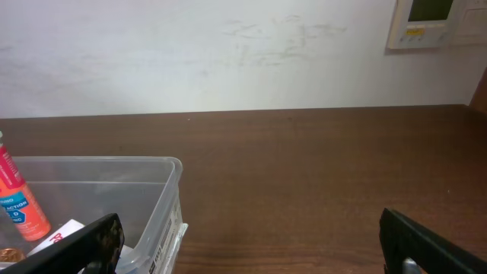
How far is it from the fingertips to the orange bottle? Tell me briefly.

It measures 31.2 cm.

